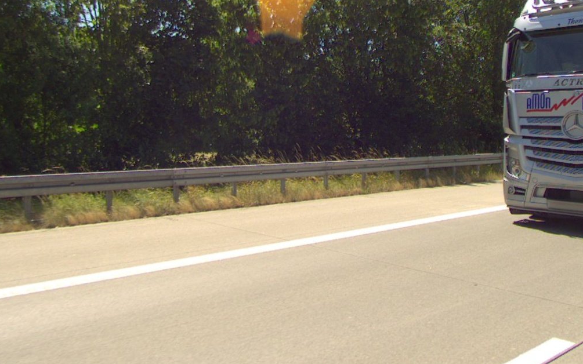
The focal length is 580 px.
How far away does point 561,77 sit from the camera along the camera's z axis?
343 inches

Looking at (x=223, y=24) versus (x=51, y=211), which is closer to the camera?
(x=51, y=211)

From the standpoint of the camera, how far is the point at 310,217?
31.3ft

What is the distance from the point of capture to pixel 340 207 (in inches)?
422

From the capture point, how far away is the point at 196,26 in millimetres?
16437

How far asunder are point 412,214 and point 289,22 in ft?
40.6

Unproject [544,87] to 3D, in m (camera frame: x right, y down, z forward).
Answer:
(3.91, -1.41, 9.00)

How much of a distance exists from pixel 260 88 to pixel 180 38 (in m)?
2.87

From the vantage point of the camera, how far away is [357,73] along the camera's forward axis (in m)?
19.6

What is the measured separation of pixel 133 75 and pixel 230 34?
230 inches

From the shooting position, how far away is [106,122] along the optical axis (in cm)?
1396

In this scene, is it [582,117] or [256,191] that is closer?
[582,117]

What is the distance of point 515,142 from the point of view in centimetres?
954

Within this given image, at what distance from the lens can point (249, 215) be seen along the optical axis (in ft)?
31.7

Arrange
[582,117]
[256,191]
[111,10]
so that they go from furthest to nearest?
1. [111,10]
2. [256,191]
3. [582,117]

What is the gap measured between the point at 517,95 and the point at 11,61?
35.8 ft

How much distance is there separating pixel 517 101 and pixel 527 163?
98 centimetres

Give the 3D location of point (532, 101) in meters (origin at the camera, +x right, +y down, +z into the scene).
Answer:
(3.79, -1.24, 9.15)

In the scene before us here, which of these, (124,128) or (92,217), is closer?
(92,217)

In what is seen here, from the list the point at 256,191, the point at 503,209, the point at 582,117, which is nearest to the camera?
the point at 582,117

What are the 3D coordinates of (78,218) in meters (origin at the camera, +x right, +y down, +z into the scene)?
(-3.33, 0.55, 8.95)

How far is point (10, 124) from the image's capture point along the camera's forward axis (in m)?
13.2

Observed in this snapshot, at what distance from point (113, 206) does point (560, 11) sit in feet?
26.1
